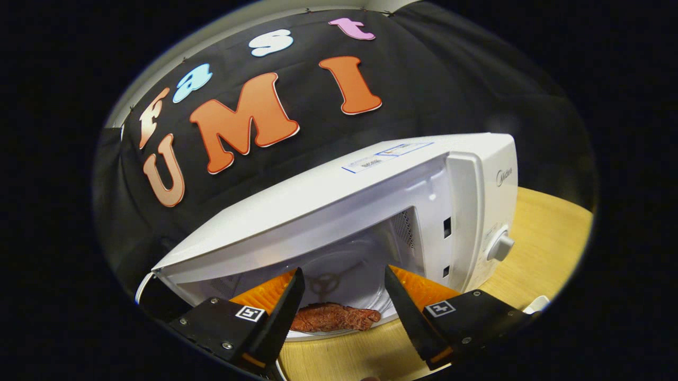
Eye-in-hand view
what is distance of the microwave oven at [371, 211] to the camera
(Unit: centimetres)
12.1 cm

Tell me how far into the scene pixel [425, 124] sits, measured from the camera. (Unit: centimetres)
61.0 cm

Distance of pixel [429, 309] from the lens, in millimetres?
64 mm

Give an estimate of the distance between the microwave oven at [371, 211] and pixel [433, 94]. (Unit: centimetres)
82.0 cm

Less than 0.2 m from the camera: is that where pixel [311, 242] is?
yes

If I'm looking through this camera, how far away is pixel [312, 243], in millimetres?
120 mm

